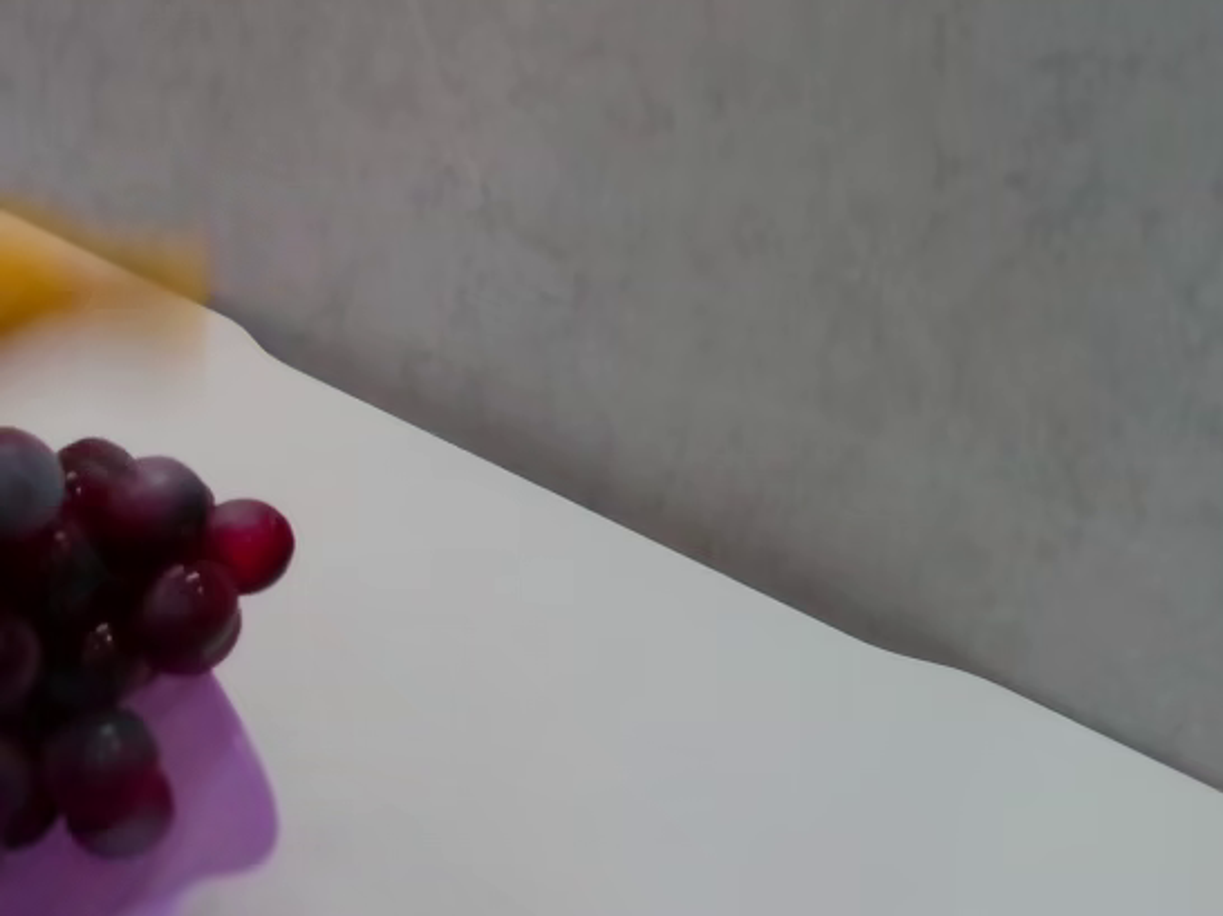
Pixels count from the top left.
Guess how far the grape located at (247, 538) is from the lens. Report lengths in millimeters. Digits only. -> 241
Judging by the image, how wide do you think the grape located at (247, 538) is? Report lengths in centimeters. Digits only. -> 1.7
